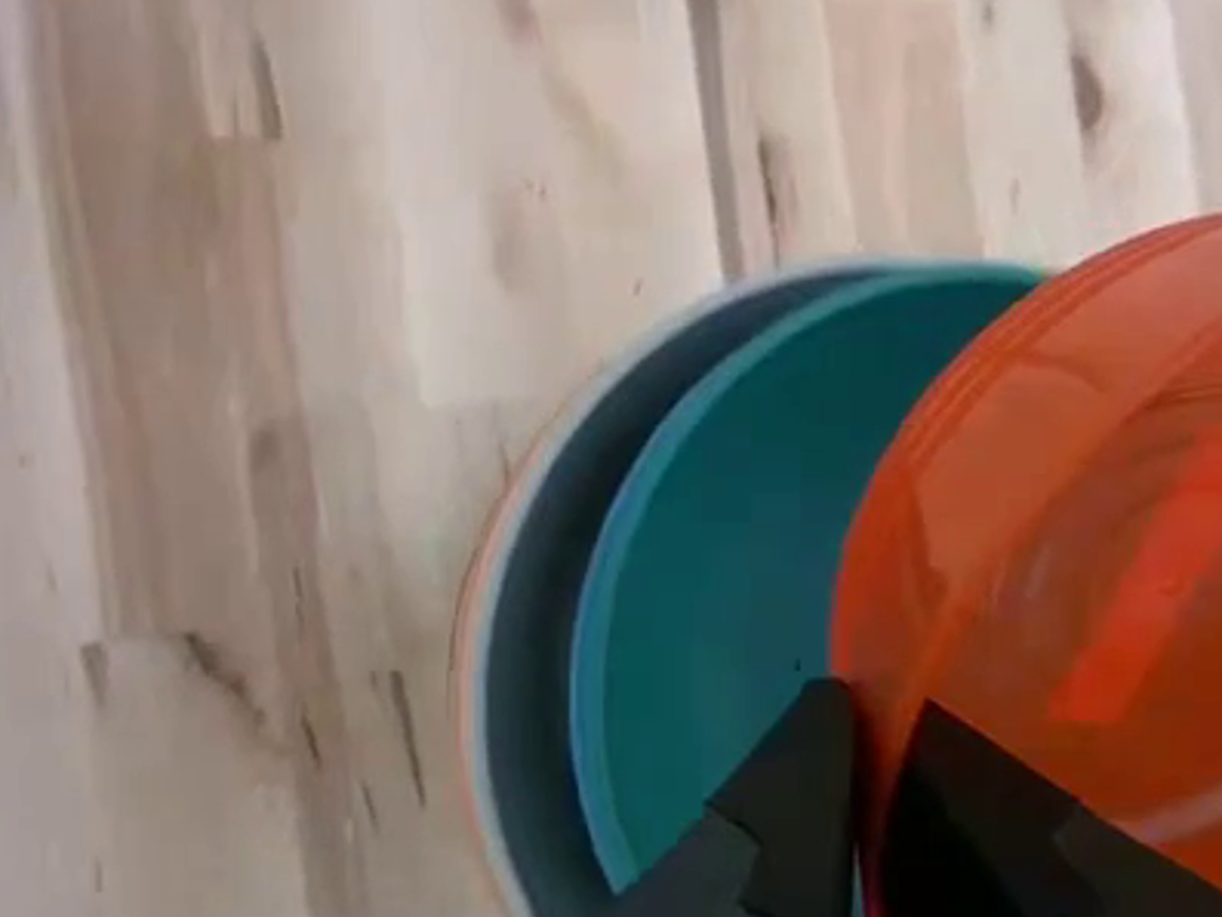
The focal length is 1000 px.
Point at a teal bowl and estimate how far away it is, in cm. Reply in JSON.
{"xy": [706, 595], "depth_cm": 17.9}
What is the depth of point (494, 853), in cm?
16.8
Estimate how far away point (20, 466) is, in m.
0.24
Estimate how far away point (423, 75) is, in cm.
27.4
